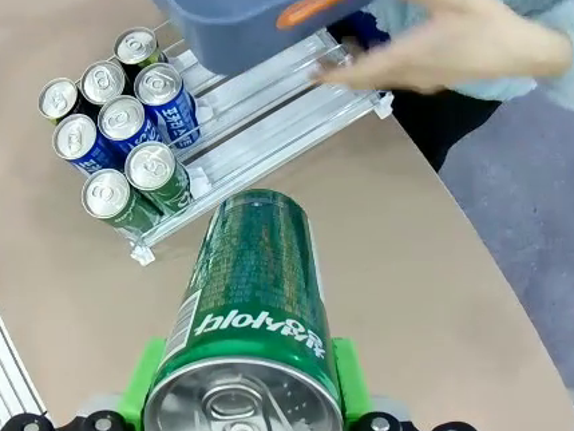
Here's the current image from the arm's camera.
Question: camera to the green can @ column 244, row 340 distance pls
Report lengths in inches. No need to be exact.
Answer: 4

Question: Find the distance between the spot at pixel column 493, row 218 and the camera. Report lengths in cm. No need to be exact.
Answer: 152

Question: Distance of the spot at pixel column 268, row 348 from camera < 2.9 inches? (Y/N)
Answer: N

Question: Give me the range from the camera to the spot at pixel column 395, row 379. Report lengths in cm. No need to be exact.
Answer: 55

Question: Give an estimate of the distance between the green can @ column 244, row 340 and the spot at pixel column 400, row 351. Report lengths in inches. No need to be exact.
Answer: 20

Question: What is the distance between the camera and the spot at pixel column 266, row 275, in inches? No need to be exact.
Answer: 5

